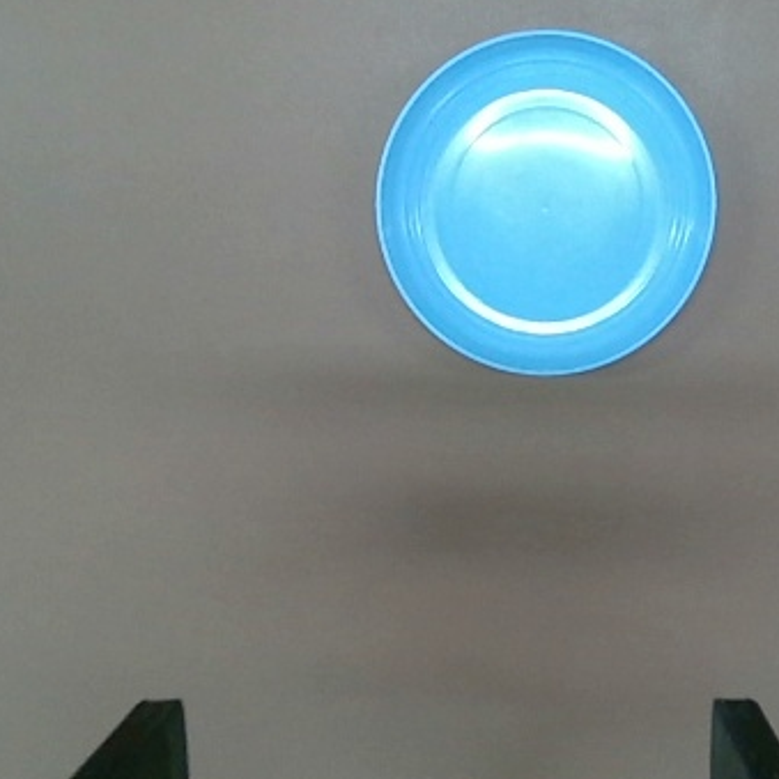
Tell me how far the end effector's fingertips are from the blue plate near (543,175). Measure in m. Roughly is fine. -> 0.42 metres
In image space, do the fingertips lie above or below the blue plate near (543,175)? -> below
